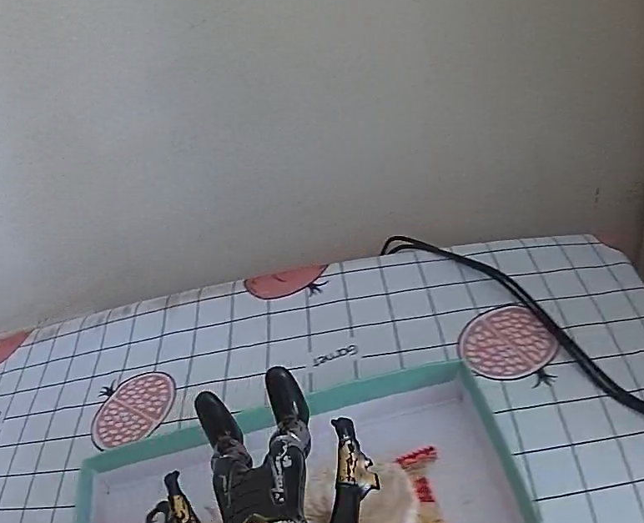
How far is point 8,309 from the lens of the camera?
1.418ft

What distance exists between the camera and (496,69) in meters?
0.35

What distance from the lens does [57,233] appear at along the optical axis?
414 millimetres

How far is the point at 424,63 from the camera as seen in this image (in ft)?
1.17

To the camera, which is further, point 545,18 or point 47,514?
point 545,18

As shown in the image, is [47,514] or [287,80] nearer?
[47,514]

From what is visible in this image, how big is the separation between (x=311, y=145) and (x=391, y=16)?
0.12 m

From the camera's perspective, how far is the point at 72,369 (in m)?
0.34

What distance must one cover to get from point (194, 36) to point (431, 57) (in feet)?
0.55

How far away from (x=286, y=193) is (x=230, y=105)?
85 millimetres

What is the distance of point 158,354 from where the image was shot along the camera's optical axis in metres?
0.35

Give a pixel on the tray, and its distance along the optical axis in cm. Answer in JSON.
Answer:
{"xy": [494, 509], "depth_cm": 21.0}

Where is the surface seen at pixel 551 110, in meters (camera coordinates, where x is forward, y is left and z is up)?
(0.364, -0.178, 0.128)

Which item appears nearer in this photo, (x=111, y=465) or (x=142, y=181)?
(x=111, y=465)

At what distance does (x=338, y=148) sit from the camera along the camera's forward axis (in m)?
0.39

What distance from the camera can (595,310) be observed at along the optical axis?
0.30 meters

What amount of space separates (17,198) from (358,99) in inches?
11.52

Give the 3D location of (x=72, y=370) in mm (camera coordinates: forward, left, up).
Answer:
(339, 182, -73)
